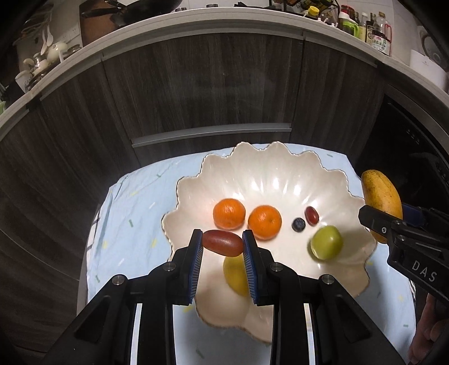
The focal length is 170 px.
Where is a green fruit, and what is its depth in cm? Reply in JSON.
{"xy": [327, 243], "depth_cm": 18.3}
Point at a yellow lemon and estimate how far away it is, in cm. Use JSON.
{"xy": [234, 274], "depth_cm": 16.7}
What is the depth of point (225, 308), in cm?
15.4
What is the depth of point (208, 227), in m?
0.244
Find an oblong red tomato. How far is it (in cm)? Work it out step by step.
Pixel: (222, 243)
Edge pixels: (220, 255), (224, 230)
Size in pixels = sqrt((224 - 220)^2 + (255 - 230)^2) = 25 px
Physical size ≈ 1.7 cm
Distance = focal length * physical size / size in pixels = 170 * 1.7 / 25 = 11.6 cm
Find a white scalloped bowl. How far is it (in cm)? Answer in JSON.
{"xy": [280, 174], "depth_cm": 27.8}
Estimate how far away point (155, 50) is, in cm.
31.7
